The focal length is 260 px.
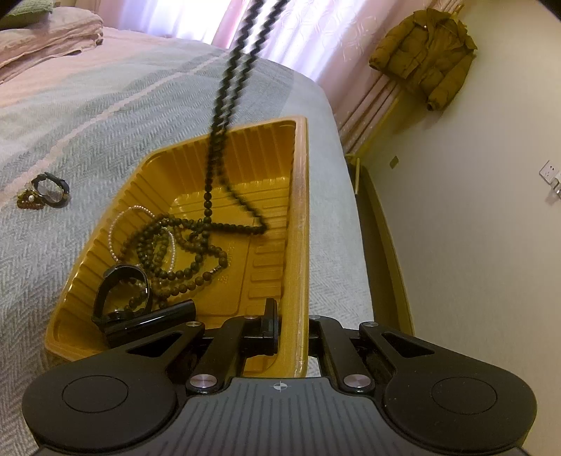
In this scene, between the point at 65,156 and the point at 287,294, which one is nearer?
the point at 287,294

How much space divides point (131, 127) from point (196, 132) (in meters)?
0.124

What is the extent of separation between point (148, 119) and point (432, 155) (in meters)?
1.527

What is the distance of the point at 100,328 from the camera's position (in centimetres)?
17.0

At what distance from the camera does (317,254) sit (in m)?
0.336

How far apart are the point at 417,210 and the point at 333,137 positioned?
958mm

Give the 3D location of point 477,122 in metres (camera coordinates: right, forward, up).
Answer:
(1.055, 1.001, 0.655)

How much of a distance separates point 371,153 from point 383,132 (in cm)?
20.5

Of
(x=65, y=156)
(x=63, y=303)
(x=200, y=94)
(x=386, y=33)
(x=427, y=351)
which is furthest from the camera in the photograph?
(x=386, y=33)

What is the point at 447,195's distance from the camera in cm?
116.4

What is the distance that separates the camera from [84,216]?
0.806 ft

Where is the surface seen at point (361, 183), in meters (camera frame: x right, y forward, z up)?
(0.647, 2.003, 0.487)

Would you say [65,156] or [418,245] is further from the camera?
[418,245]

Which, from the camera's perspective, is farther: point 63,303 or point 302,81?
point 302,81

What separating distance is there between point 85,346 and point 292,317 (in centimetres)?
18.4

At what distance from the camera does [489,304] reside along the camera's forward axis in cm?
77.6

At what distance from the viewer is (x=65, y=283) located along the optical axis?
6.80 inches

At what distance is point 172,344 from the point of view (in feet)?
0.239

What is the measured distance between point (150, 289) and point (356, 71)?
5.996 ft

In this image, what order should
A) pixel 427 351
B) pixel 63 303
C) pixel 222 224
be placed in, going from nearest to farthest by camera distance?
pixel 427 351 < pixel 63 303 < pixel 222 224

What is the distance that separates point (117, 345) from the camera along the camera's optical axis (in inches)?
6.21

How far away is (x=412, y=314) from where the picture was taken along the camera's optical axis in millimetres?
1201

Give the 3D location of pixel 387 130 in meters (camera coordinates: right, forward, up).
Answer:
(0.801, 1.720, 0.849)
